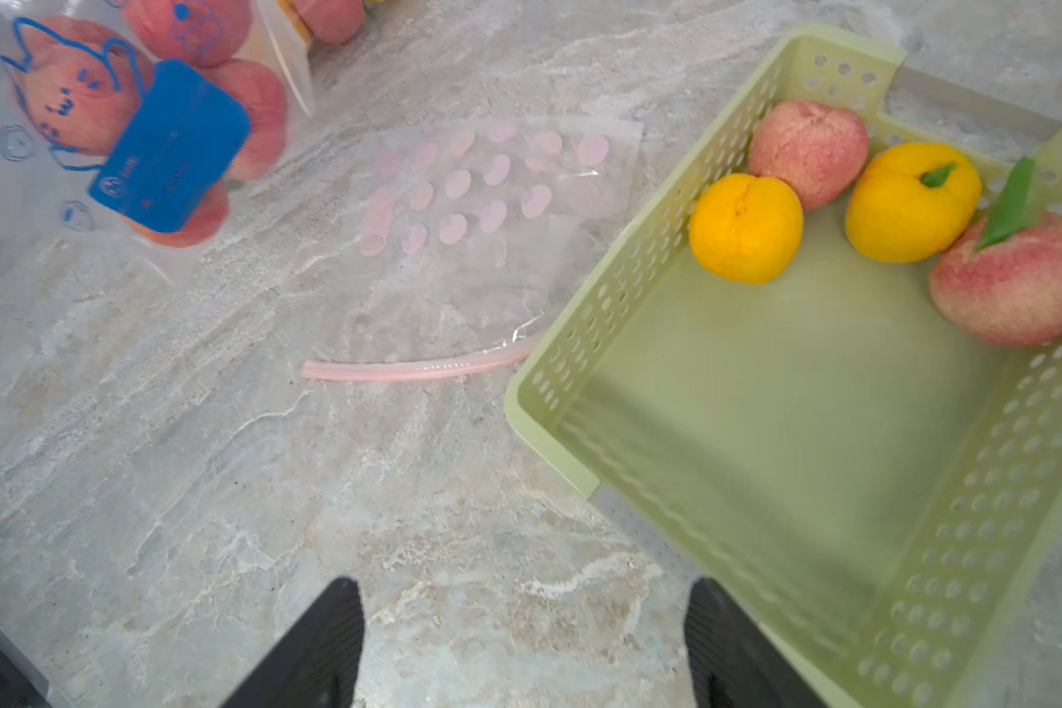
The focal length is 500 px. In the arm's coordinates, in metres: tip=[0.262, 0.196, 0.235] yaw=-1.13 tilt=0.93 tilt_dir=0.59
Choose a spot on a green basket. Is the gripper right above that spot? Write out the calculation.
Green basket: at (626, 292)
Spot straight below the gripper: (604, 592)
Error right in the image: about 0.026 m
Error up in the image: about 0.160 m
Image right, in the arm's axes = (cos(yaw), sin(yaw)) = (cos(-1.13), sin(-1.13)) = (0.427, -0.904)
Image up, in the arm's axes = (-sin(yaw), cos(yaw)) = (0.904, 0.427)
Move = error right * image right + error up * image up = 0.026 * (0.427, -0.904) + 0.160 * (0.904, 0.427) = (0.156, 0.045) m
New position = tip + move = (0.262, 0.196) + (0.156, 0.045) = (0.418, 0.241) m
Length of the move = sqrt(0.156^2 + 0.045^2) = 0.162 m
Lined up (within 0.02 m)? 0.162 >= 0.02, so no
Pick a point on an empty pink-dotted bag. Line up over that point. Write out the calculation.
Empty pink-dotted bag: at (480, 223)
Spot straight below the gripper: (604, 592)
Error right in the image: about -0.086 m
Error up in the image: about 0.249 m
Image right, in the arm's axes = (cos(yaw), sin(yaw)) = (cos(-1.13), sin(-1.13)) = (0.427, -0.904)
Image up, in the arm's axes = (-sin(yaw), cos(yaw)) = (0.904, 0.427)
Move = error right * image right + error up * image up = -0.086 * (0.427, -0.904) + 0.249 * (0.904, 0.427) = (0.188, 0.184) m
New position = tip + move = (0.262, 0.196) + (0.188, 0.184) = (0.450, 0.380) m
Length of the move = sqrt(0.188^2 + 0.184^2) = 0.263 m
Already lined up (within 0.02 m)? 0.263 >= 0.02, so no
